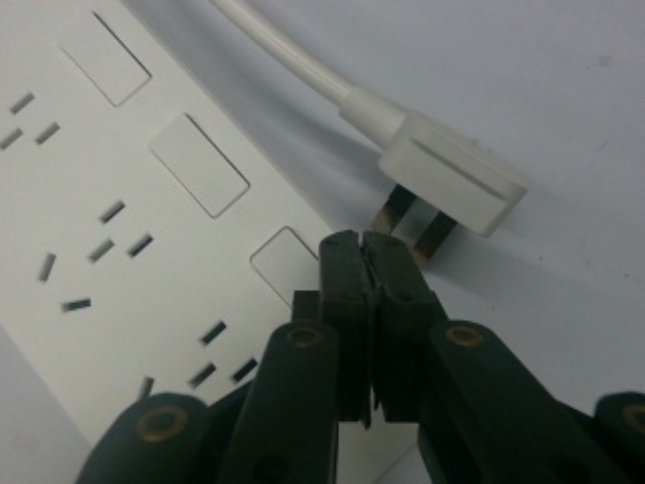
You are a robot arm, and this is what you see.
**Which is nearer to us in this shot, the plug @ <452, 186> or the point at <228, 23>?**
plug @ <452, 186>

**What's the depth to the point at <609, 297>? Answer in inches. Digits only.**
5.2

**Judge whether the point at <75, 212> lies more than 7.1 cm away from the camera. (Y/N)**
Y

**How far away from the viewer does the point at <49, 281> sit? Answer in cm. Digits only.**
11.8

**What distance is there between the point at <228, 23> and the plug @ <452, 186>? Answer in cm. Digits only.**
10.1

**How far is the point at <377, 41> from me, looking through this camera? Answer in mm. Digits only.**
149

